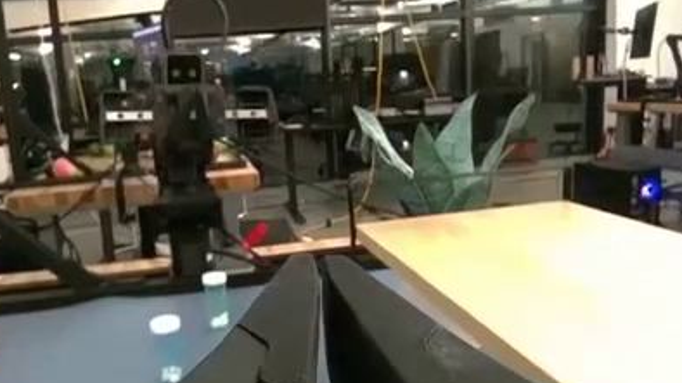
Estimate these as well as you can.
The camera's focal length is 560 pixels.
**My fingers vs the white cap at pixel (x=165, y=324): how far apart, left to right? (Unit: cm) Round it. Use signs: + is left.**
+11

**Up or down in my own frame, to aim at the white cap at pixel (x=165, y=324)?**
down

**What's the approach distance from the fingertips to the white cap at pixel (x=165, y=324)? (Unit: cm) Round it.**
34

